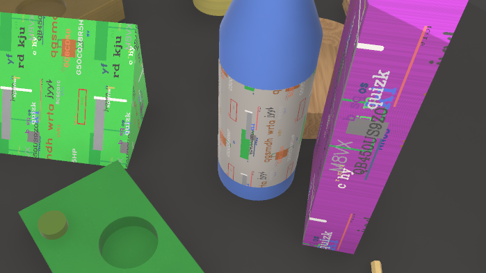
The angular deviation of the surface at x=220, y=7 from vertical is 8 deg.
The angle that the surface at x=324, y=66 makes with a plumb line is 90 deg.
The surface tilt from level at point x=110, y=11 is 90 deg.
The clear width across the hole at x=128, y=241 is 4 cm.
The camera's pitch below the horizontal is 49 deg.
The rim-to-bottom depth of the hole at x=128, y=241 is 1 cm.
